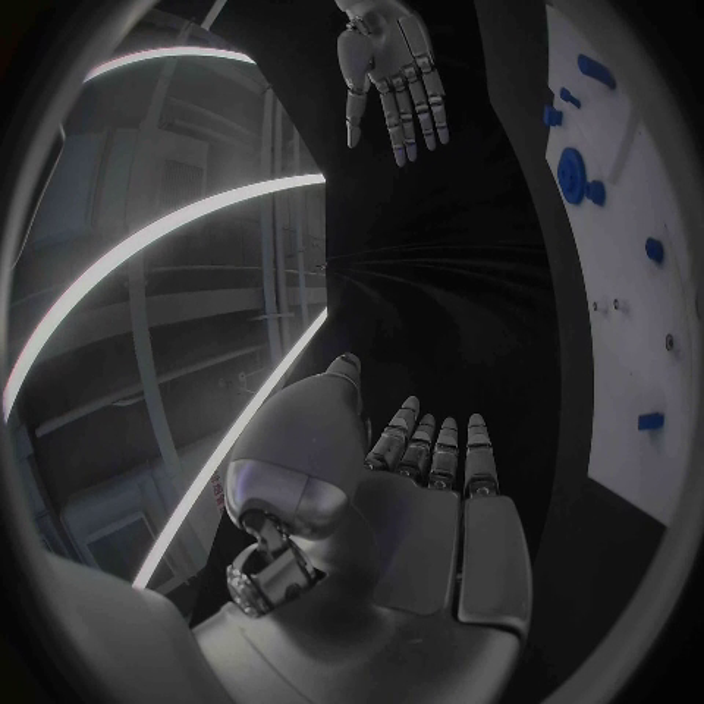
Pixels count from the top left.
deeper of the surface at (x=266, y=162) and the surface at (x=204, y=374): surface at (x=266, y=162)
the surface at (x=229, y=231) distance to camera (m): 1.93
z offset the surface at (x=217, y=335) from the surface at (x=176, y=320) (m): 0.40
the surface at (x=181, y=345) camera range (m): 1.64
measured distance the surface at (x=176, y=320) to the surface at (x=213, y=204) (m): 1.06
